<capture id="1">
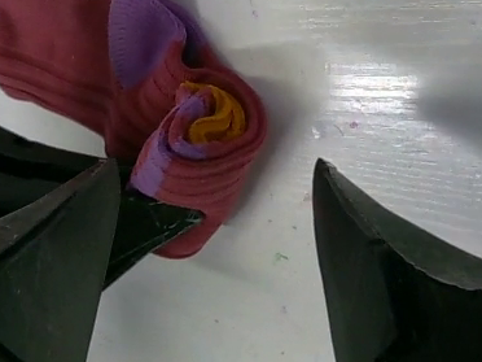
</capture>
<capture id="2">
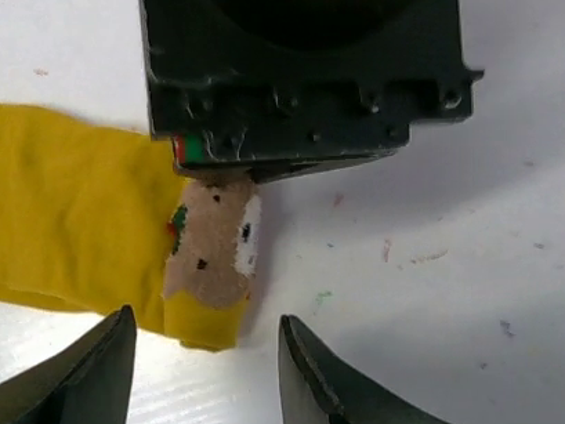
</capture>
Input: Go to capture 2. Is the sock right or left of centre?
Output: left
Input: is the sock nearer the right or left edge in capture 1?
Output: left
